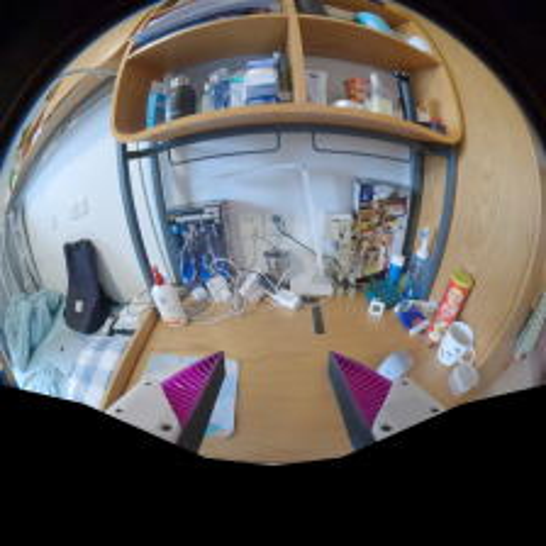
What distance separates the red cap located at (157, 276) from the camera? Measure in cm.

Maybe 50.8 cm.

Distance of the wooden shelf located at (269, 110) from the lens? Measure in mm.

Roughly 297 mm from the viewpoint.

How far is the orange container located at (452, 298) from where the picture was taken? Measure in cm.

37.8 cm from the camera.

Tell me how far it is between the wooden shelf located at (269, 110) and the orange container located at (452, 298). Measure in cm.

57.2 cm

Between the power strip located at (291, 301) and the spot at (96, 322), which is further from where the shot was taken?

I'd go with the spot at (96, 322).

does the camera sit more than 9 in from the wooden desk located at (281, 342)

yes

